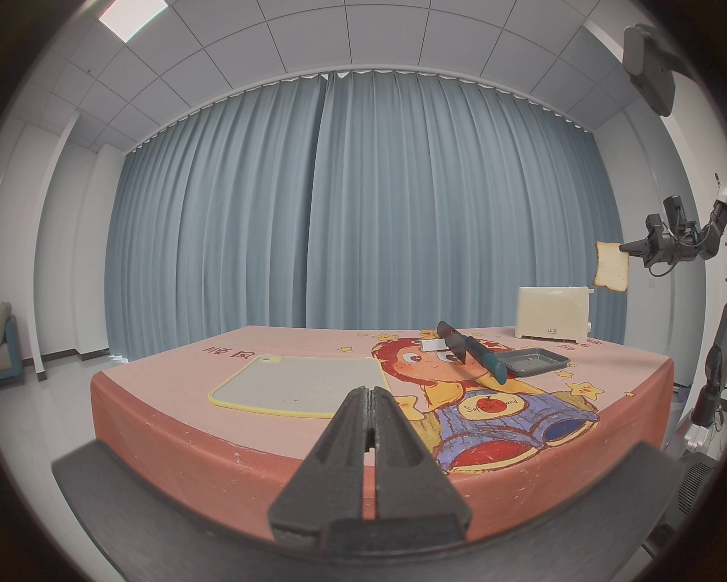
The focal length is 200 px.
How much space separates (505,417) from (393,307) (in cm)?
101.3

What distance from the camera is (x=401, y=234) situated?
3.867 ft

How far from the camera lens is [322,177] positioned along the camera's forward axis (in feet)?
3.83

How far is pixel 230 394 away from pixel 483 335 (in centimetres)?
66.6

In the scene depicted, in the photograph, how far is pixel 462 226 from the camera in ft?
3.84

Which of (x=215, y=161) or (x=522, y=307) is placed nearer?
(x=522, y=307)

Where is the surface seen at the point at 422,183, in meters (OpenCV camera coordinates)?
(0.386, -0.708, 1.184)

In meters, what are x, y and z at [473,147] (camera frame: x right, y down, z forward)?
(0.820, -1.077, 1.160)

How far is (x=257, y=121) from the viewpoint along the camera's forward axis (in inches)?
48.01

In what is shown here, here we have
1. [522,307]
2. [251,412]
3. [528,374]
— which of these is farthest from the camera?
[522,307]

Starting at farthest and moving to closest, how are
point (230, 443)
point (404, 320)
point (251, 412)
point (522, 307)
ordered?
point (404, 320)
point (522, 307)
point (251, 412)
point (230, 443)

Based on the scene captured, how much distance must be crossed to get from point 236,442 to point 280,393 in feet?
0.35

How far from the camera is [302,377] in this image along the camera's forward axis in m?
0.30

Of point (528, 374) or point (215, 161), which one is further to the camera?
point (215, 161)

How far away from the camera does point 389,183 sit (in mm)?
1185

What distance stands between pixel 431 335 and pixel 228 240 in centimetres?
142.5

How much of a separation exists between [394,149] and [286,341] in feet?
4.51

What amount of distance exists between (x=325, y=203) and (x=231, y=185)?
0.77 m

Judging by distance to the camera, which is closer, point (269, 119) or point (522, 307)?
point (522, 307)

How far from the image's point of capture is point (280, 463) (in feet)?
0.41

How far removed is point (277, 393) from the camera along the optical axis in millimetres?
242

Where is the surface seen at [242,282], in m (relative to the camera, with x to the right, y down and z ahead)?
(-0.831, -0.056, 1.214)

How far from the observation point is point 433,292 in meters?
1.16
